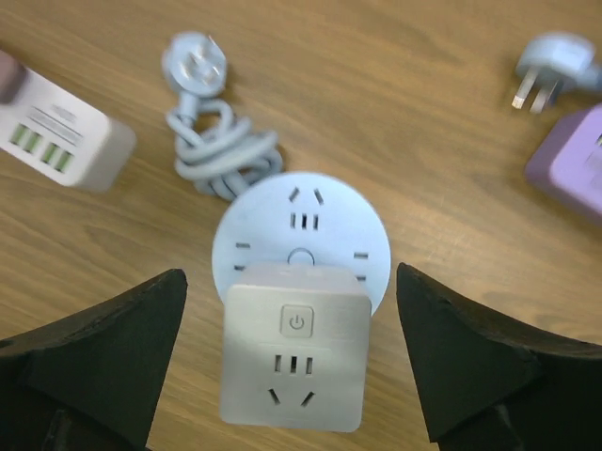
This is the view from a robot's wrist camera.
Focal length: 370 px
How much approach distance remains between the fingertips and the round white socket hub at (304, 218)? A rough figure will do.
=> 5 cm
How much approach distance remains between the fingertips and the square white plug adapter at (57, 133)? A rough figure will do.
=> 10 cm
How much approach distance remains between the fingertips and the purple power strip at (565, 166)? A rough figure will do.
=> 8 cm
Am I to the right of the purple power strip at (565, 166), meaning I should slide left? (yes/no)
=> no
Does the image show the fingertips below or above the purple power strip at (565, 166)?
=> below
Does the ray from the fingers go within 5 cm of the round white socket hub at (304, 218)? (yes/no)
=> yes
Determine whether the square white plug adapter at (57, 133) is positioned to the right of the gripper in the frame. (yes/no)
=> no
